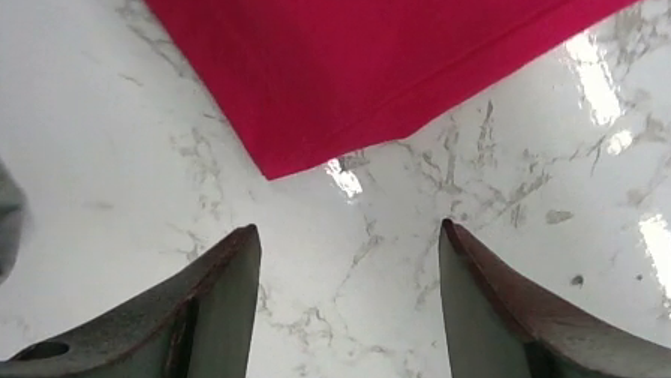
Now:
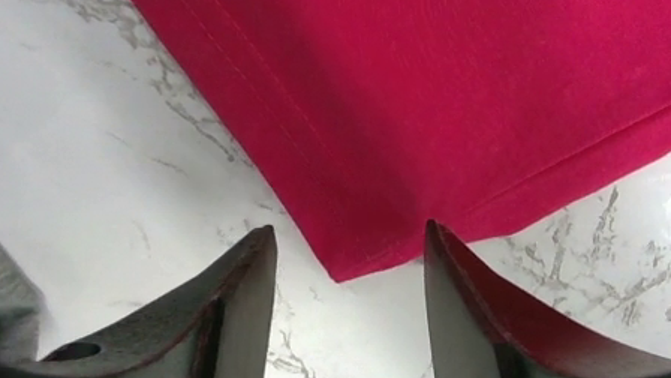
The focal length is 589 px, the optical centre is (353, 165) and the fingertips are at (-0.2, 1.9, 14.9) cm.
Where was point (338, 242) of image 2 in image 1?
[268, 146]
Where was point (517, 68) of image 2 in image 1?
out of view
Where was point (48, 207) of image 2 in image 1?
[33, 116]
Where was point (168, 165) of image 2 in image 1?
[130, 80]
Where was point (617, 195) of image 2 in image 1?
[493, 107]
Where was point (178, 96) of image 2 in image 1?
[138, 20]
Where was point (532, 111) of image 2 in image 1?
[415, 28]
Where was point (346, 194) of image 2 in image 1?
[273, 103]
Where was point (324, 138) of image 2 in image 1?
[254, 57]
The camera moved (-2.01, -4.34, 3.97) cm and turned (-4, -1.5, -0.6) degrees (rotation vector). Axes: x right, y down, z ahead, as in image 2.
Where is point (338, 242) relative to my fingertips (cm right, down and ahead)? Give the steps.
In image 1: (268, 146)
Lens distortion: small
Without the rotation = (268, 146) rotated by (4, 1.5, 0.6) degrees = (284, 104)
Shift in y = 104 - 242 = -138 px
Pixels from centre = 104 - 165 = -61 px
Depth = (focal length * move down - pixels from centre * move ahead) / shift = (589 * (-4.34) - (-61) * 3.97) / (-138) = (-2556.26 - (-242.17)) / (-138) = -2314.09 / (-138) = 16.8 cm
Right of the camera = (x - centre x) * depth / focal length = (338 - 353) * 16.8 / 589 = -0.4 cm
Down from the camera = (y - centre y) * depth / focal length = (242 - 165) * 16.8 / 589 = 2.2 cm
Offset = (right, down, depth) - fingertips = (-0.4, 2.2, 16.8) - (-0.2, 1.9, 14.9) = (-0.2, 0.3, 1.9) cm
Between the fingers? maybe
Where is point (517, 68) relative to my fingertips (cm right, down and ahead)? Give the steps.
In image 1: out of view, so can't triangulate
Estimated depth ~ 14.6 cm
Right of the camera = (x - centre x) * depth / focal length = (517 - 353) * 14.6 / 589 = 4.1 cm
Down from the camera = (y - centre y) * depth / focal length = (68 - 165) * 14.6 / 589 = -2.4 cm
Offset = (right, down, depth) - fingertips = (4.1, -2.4, 14.6) - (-0.2, 1.9, 14.9) = (4.3, -4.3, -0.3) cm
Between the fingers? no
